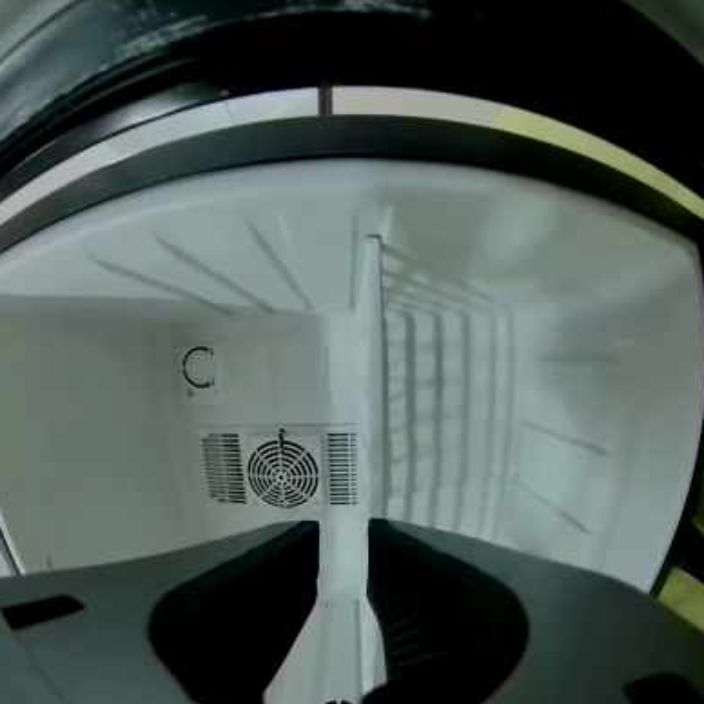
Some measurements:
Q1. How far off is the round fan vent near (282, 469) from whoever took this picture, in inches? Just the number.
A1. 11.5

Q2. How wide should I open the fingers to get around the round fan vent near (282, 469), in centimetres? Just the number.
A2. 8.4

